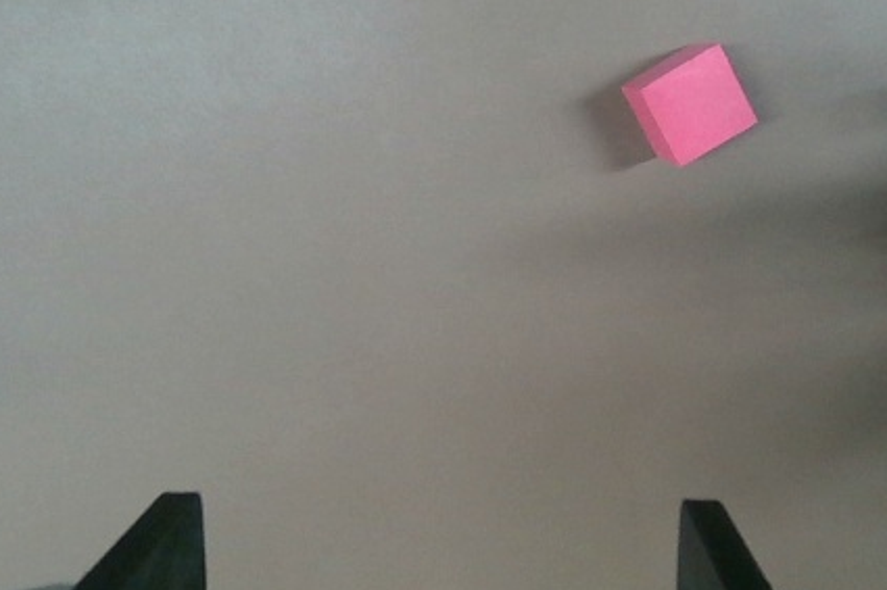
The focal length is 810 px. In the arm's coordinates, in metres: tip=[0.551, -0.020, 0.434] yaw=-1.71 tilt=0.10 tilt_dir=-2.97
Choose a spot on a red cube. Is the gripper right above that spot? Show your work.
Red cube: pixel (693, 105)
Where the gripper would land: (460, 215)
Gap right in the picture ≈ 0.155 m
Gap up in the picture ≈ 0.078 m
Picture right, in the arm's axes = (cos(yaw), sin(yaw)) = (cos(-1.71), sin(-1.71)) = (-0.139, -0.990)
Picture up, in the arm's axes = (-sin(yaw), cos(yaw)) = (0.990, -0.139)
Move = gap right · picture right + gap up · picture up = 0.155 · (-0.139, -0.990) + 0.078 · (0.990, -0.139) = (0.056, -0.164) m
Goal = tip + move = (0.551, -0.020) + (0.056, -0.164) = (0.607, -0.184) m
Distance to move = √(0.056² + (-0.164)²) = 0.173 m
Lined up (within 0.02 m)? 0.173 ≥ 0.02, so no
